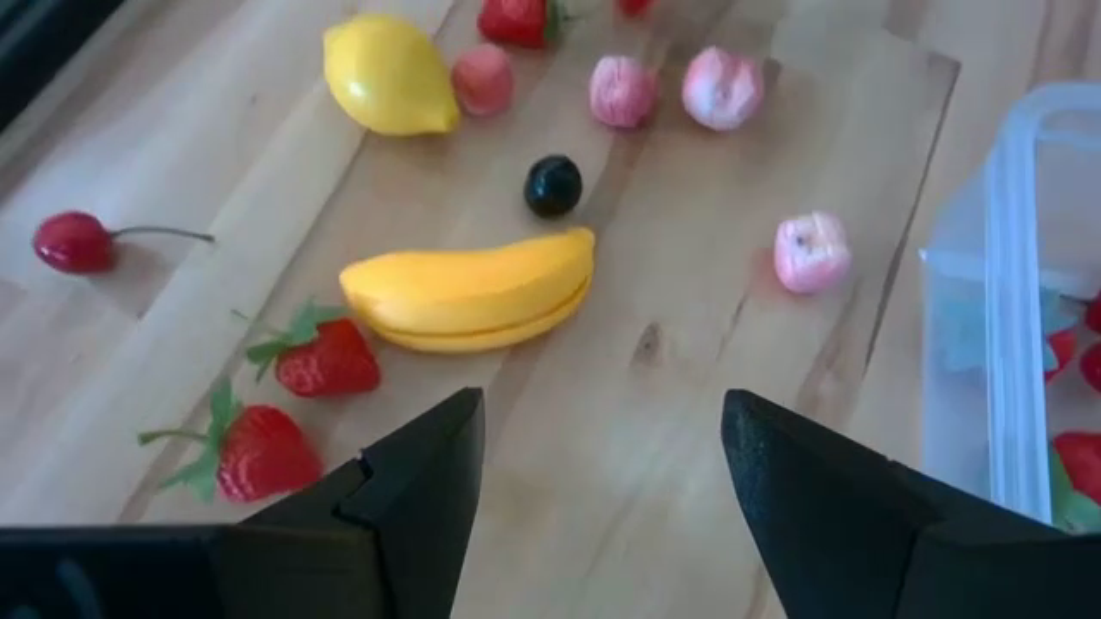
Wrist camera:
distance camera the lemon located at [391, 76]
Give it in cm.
20.8 centimeters.
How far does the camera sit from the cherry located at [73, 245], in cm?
20.0 centimeters.
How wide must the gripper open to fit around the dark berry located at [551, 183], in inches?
0.9 inches.
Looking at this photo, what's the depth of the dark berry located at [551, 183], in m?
0.216 meters.
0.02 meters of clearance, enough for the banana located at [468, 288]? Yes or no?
No.
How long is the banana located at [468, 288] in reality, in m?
0.086 meters.
